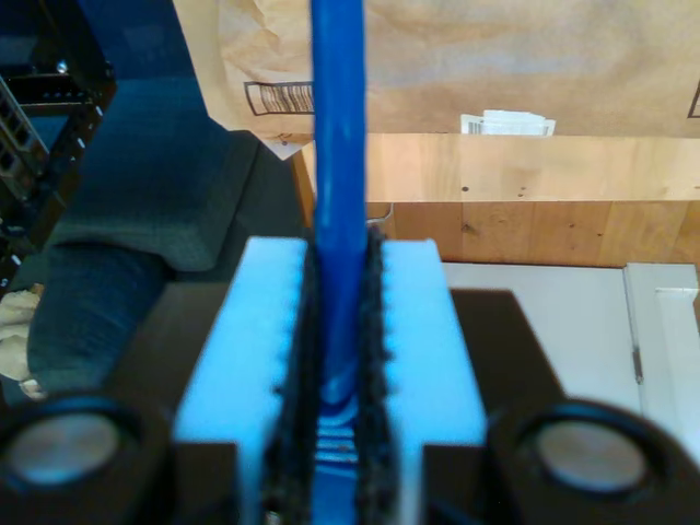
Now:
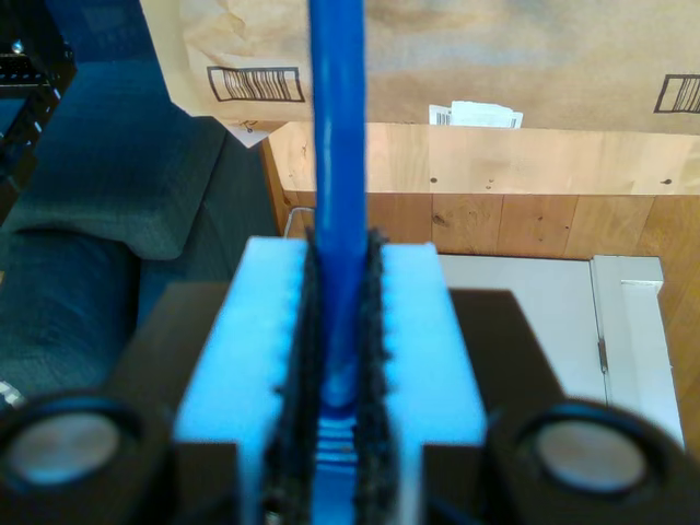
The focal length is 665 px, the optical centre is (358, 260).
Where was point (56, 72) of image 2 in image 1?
[98, 90]
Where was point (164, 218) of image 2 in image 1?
[199, 230]
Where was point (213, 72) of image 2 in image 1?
[250, 87]
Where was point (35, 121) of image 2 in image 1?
[78, 138]
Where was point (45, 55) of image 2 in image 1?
[87, 73]
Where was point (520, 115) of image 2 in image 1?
[552, 122]
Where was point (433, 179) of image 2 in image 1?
[465, 188]
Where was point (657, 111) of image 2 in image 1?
[691, 116]
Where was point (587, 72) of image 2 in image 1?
[620, 79]
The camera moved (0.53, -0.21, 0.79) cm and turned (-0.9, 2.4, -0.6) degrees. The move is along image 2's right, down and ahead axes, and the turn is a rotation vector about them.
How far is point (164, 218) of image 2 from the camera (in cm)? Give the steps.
In image 1: (199, 230)
Lens distortion: small
With the camera's turn undone = (199, 230) rotated by (0.9, -2.4, 0.6) degrees = (169, 217)
Parallax in x = 169 - 164 = 5 px, too small to triangulate
Depth by eye ≈ 116.7 cm
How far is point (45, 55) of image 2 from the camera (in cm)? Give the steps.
In image 1: (87, 73)
Lens distortion: small
With the camera's turn undone = (87, 73) rotated by (0.9, -2.4, 0.6) degrees = (55, 55)
Parallax in x = 55 - 45 = 10 px
Pixels from centre = 55 - 358 = -303 px
Depth = (focal length · move right - pixels from centre · move ahead) / parallax = (665 · 0.53 - (-303) · 0.79) / 10 = (352.45 - (-239.37)) / 10 = 591.82 / 10 = 59.2 cm
